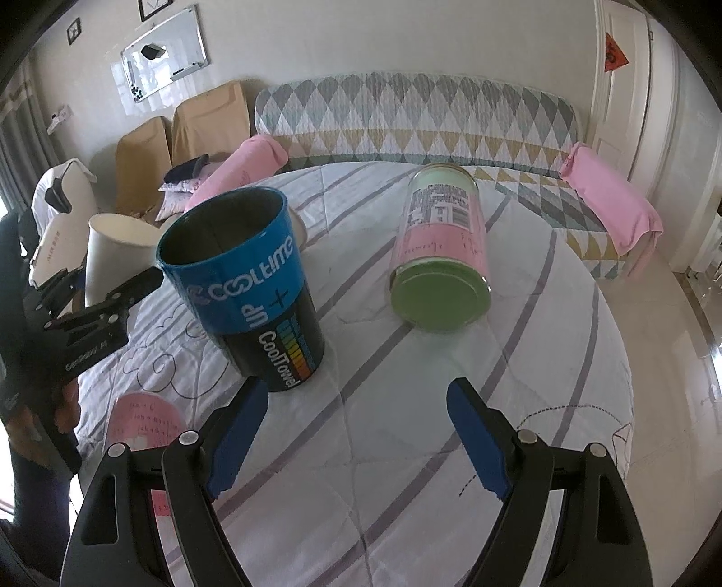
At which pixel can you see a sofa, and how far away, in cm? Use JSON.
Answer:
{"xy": [406, 118], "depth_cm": 96.8}

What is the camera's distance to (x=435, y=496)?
0.120 m

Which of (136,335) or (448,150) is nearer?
(136,335)

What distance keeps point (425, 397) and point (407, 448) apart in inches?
1.31

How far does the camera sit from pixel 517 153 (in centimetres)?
97.8

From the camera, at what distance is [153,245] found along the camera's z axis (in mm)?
155

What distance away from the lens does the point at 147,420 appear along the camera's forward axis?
0.372ft

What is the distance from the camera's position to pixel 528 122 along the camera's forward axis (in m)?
0.873

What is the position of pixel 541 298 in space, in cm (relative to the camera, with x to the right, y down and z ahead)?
(14.9, -0.9, 18.8)

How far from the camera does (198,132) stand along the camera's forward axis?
108.9 cm

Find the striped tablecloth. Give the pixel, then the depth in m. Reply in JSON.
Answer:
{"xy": [451, 361], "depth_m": 0.170}

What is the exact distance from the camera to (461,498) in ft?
0.382

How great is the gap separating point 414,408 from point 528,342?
95 mm

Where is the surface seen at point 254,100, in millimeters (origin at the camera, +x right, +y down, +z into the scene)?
(-516, -1061, 1046)

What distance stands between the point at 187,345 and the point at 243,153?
100.5 centimetres

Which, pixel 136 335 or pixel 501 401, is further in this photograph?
pixel 136 335

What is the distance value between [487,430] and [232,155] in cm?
120.2

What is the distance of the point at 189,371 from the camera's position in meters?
0.183

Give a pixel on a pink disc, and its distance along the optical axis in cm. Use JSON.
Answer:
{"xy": [144, 420], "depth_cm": 11.2}

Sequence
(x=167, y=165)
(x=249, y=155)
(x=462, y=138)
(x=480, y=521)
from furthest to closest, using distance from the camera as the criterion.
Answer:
(x=167, y=165) > (x=462, y=138) > (x=249, y=155) > (x=480, y=521)
